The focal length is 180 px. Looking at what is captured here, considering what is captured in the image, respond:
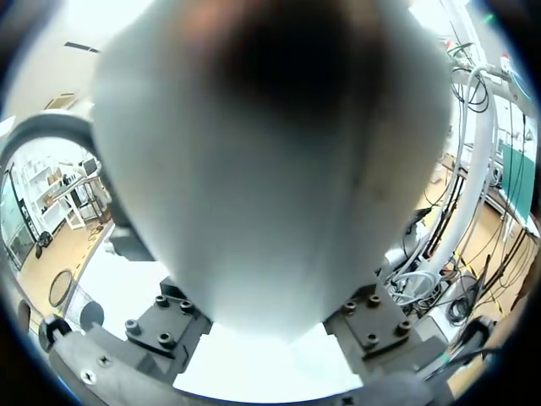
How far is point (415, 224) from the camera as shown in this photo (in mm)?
825

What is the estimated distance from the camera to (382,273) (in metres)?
0.728

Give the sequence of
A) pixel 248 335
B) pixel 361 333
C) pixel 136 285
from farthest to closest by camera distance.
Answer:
pixel 136 285 → pixel 248 335 → pixel 361 333

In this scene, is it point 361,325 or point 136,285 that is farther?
point 136,285

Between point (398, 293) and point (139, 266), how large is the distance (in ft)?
3.748

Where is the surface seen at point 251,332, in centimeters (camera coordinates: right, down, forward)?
(-1.0, 7.2, 7.4)

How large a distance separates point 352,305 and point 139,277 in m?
0.368

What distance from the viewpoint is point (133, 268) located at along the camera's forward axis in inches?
10.78

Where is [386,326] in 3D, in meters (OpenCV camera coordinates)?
(0.046, 0.051, 0.045)

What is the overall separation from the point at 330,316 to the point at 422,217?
1.131 m

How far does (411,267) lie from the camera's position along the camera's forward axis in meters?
0.687

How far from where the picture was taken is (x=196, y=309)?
6.2 cm

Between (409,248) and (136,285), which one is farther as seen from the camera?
(409,248)

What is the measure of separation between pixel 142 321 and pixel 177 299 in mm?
23

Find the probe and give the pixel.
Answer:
[271,168]

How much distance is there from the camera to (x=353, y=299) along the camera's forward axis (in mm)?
67

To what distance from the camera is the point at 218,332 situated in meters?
0.173

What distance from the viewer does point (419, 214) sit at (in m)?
0.763
